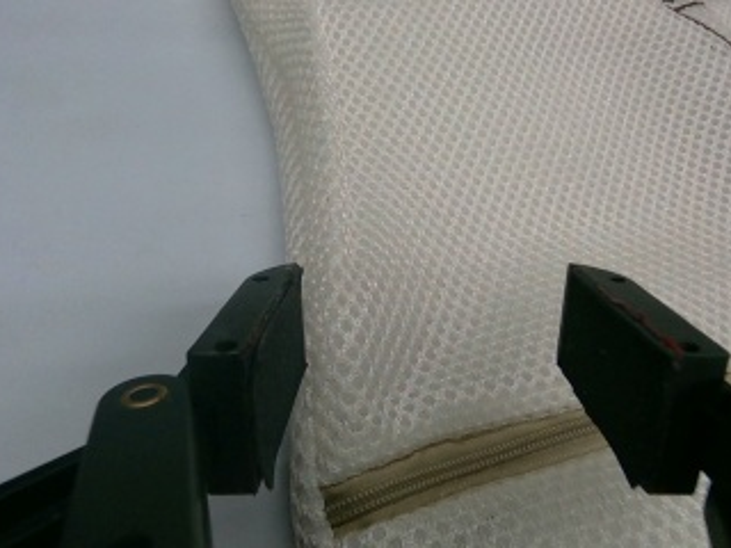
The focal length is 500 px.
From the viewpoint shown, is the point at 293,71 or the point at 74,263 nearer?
the point at 74,263

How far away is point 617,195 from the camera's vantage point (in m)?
0.17

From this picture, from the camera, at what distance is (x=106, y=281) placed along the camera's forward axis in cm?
13.0

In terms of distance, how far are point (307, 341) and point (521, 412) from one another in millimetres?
50

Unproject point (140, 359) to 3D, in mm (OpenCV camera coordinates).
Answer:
(-54, 21, 121)

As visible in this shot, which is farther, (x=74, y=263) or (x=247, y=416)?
(x=74, y=263)

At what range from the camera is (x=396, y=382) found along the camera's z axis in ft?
0.36

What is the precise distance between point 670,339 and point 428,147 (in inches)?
4.30

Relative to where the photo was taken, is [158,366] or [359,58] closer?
[158,366]

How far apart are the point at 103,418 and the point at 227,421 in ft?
0.05

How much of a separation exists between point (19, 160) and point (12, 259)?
33 millimetres

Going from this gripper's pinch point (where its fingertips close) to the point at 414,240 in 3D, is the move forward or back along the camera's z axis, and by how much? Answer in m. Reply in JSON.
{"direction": "forward", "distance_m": 0.025}

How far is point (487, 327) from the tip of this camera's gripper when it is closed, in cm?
2.2

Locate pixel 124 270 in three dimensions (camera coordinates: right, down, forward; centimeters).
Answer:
(-6.3, -0.1, 13.3)

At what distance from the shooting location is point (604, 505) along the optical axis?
0.10 metres

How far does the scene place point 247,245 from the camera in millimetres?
141

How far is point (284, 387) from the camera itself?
8.3cm

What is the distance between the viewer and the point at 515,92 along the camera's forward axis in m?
0.18

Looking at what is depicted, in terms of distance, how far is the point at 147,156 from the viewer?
0.500 feet

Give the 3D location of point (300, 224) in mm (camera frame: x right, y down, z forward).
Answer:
(-17, -13, 130)

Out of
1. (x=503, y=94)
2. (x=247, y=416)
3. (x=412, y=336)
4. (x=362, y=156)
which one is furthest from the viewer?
(x=503, y=94)

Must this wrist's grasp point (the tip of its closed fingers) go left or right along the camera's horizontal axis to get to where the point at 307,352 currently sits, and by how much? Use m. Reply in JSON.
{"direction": "left", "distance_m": 0.027}

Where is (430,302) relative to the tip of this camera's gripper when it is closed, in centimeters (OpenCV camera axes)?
(0.2, 0.0, 1.4)

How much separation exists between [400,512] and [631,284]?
61 millimetres

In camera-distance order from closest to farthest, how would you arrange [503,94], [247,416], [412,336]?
[247,416], [412,336], [503,94]

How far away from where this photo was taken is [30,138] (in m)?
0.15

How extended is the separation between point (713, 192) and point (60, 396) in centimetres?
20.8
